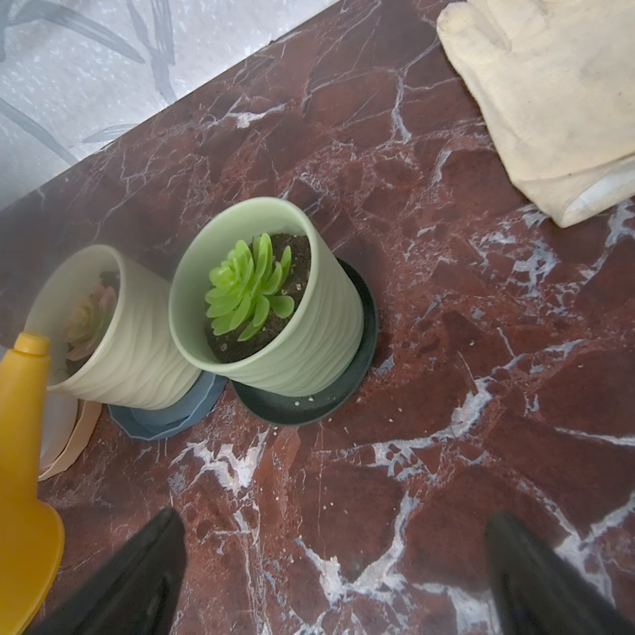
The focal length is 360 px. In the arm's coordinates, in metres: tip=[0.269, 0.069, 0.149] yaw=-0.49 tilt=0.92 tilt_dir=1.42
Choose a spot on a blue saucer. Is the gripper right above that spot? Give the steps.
Blue saucer: at (166, 422)
Going straight down, the gripper lands at: (431, 495)
Error right in the picture ≈ -0.217 m
Error up in the picture ≈ 0.050 m
Picture right, in the arm's axes = (cos(yaw), sin(yaw)) = (cos(-0.49), sin(-0.49)) = (0.882, -0.471)
Picture up, in the arm's axes = (-sin(yaw), cos(yaw)) = (0.471, 0.882)
Move = error right × picture right + error up × picture up = -0.217 × (0.882, -0.471) + 0.050 × (0.471, 0.882) = (-0.168, 0.146) m
New position = tip + move = (0.269, 0.069) + (-0.168, 0.146) = (0.101, 0.215) m
Length of the move = √((-0.168)² + 0.146²) = 0.223 m
Lined up (within 0.02 m)? 0.223 ≥ 0.02, so no
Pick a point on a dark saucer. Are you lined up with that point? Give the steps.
Dark saucer: at (348, 384)
Going straight down, the gripper lands at: (431, 495)
Error right in the picture ≈ -0.049 m
Error up in the picture ≈ 0.066 m
Picture right, in the arm's axes = (cos(yaw), sin(yaw)) = (cos(-0.49), sin(-0.49)) = (0.882, -0.471)
Picture up, in the arm's axes = (-sin(yaw), cos(yaw)) = (0.471, 0.882)
Move = error right × picture right + error up × picture up = -0.049 × (0.882, -0.471) + 0.066 × (0.471, 0.882) = (-0.012, 0.081) m
New position = tip + move = (0.269, 0.069) + (-0.012, 0.081) = (0.257, 0.150) m
Length of the move = √((-0.012)² + 0.081²) = 0.082 m
Lined up (within 0.02 m)? 0.082 ≥ 0.02, so no
